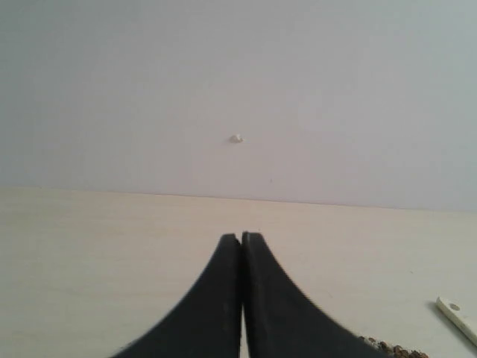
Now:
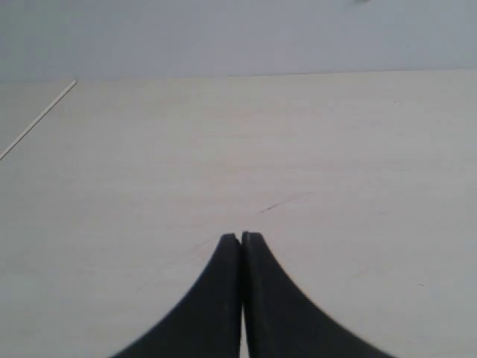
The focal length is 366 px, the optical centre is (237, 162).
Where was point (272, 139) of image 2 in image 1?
[143, 263]
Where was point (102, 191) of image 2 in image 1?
out of view
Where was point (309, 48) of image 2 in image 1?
[189, 174]
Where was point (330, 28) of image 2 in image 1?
[207, 160]
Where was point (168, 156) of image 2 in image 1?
[22, 280]
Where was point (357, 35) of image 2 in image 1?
[230, 168]
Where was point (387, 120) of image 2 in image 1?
hidden
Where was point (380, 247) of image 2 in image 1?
out of view
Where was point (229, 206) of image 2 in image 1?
[86, 342]
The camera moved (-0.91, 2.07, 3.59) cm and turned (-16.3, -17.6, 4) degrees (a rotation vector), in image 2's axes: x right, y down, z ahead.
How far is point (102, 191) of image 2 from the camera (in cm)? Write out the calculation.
Match in image 1: out of view, so can't triangulate
Estimated depth ≈ 43.0 cm
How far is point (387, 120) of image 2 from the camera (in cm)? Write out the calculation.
Match in image 1: hidden, so can't triangulate
Estimated depth ≈ 51.2 cm
